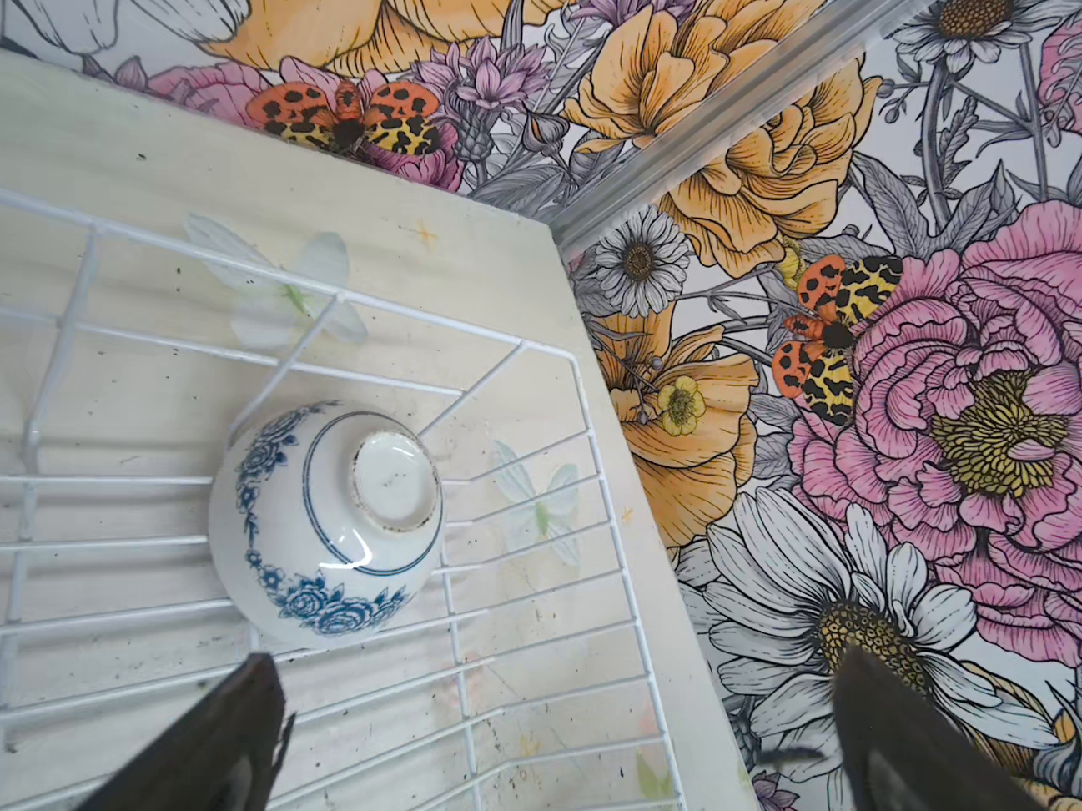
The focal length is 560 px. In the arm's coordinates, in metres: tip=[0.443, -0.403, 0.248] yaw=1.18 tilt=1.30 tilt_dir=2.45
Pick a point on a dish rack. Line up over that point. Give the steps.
Dish rack: pixel (12, 624)
Spot straight below the gripper: (108, 800)
Offset right in the picture ≈ -0.056 m
Offset up in the picture ≈ 0.043 m
Picture right, in the arm's axes = (cos(yaw), sin(yaw)) = (cos(1.18), sin(1.18)) = (0.381, 0.925)
Picture up, in the arm's axes = (-sin(yaw), cos(yaw)) = (-0.925, 0.381)
Move = offset right × picture right + offset up × picture up = -0.056 × (0.381, 0.925) + 0.043 × (-0.925, 0.381) = (-0.061, -0.035) m
Goal = tip + move = (0.443, -0.403) + (-0.061, -0.035) = (0.382, -0.438) m
Distance to move = √((-0.061)² + (-0.035)²) = 0.070 m
Lined up already (within 0.02 m)? 0.070 ≥ 0.02, so no
